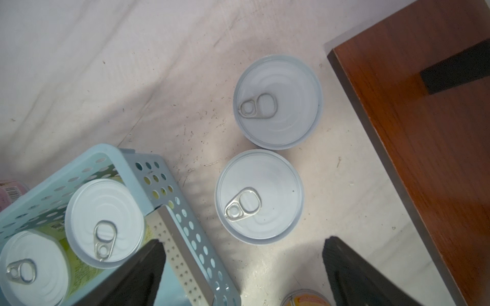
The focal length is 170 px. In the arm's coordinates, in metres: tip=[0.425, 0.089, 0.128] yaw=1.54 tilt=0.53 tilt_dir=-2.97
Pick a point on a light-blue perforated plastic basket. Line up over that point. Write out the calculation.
Light-blue perforated plastic basket: at (58, 185)
Going straight down, the gripper lands at: (249, 216)
Gap right in the image ≈ -0.161 m
Gap up in the image ≈ 0.023 m
Image right, in the arm's axes = (cos(yaw), sin(yaw)) = (cos(1.54), sin(1.54)) = (0.031, 1.000)
Image up, in the arm's axes = (-sin(yaw), cos(yaw)) = (-1.000, 0.031)
Move = gap right × image right + gap up × image up = -0.161 × (0.031, 1.000) + 0.023 × (-1.000, 0.031) = (-0.028, -0.160) m
Goal = tip + move = (0.425, 0.089) + (-0.028, -0.160) = (0.397, -0.071) m
Length of the move = √((-0.028)² + (-0.160)²) = 0.162 m
Lined up before moving (within 0.02 m)? 0.162 ≥ 0.02, so no
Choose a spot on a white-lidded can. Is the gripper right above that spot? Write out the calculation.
White-lidded can: at (104, 219)
Going straight down, the gripper lands at: (249, 216)
Gap right in the image ≈ -0.131 m
Gap up in the image ≈ -0.007 m
Image right, in the arm's axes = (cos(yaw), sin(yaw)) = (cos(1.54), sin(1.54)) = (0.031, 1.000)
Image up, in the arm's axes = (-sin(yaw), cos(yaw)) = (-1.000, 0.031)
Move = gap right × image right + gap up × image up = -0.131 × (0.031, 1.000) + (-0.007) × (-1.000, 0.031) = (0.003, -0.131) m
Goal = tip + move = (0.425, 0.089) + (0.003, -0.131) = (0.428, -0.042) m
Length of the move = √(0.003² + (-0.131)²) = 0.131 m
Lined up (within 0.02 m)? 0.131 ≥ 0.02, so no
